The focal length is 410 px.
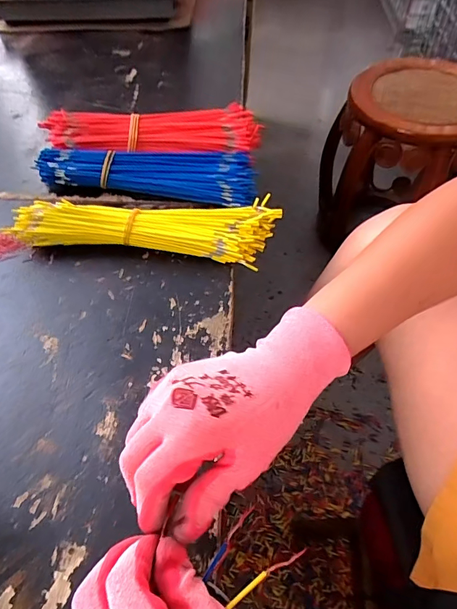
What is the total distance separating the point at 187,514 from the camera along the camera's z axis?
0.21 meters

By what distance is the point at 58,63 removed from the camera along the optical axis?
2.239ft

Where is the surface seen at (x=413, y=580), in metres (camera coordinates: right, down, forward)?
(0.187, 0.281, 0.389)

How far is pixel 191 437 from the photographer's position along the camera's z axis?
0.661 feet

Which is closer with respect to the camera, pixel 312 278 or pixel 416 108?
pixel 416 108

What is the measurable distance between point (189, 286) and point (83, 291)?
0.10m

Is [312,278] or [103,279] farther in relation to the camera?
[312,278]

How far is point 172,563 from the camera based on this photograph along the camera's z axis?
0.653 ft

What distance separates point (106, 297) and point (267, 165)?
1.12m

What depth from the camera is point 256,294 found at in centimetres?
112.4

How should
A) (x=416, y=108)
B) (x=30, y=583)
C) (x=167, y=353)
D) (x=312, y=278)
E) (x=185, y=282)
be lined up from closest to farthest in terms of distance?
(x=30, y=583) → (x=167, y=353) → (x=185, y=282) → (x=416, y=108) → (x=312, y=278)

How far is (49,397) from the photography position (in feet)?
1.07

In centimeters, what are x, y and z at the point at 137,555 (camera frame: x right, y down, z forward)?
(-4.6, 12.8, 18.9)

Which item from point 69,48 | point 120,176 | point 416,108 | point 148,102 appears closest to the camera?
point 120,176

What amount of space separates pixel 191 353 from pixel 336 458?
2.079 feet

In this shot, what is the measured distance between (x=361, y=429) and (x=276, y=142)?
1017mm

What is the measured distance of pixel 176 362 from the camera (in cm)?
34.9

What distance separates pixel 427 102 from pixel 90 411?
3.163 feet

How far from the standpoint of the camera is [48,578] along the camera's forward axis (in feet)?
0.80

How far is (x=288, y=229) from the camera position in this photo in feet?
4.14

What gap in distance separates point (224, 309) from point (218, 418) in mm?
184

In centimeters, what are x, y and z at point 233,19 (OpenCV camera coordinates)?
(0.4, -53.9, 87.7)

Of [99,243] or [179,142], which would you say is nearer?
[99,243]
